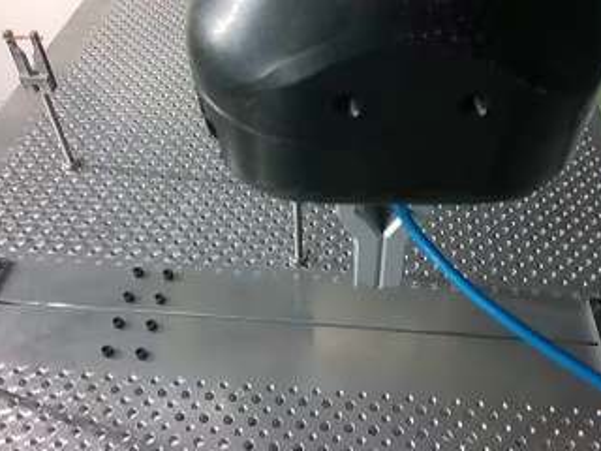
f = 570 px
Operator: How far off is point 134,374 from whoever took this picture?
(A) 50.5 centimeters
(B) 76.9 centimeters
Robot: A
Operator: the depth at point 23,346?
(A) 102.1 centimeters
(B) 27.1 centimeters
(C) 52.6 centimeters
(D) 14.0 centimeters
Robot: C
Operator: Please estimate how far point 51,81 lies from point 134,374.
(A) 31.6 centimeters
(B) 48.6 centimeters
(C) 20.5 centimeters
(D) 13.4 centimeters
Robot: A
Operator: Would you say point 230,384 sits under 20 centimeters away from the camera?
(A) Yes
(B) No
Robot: B
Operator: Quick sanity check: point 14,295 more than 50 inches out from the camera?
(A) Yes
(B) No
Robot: B
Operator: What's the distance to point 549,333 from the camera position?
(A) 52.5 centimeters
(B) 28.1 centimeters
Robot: A
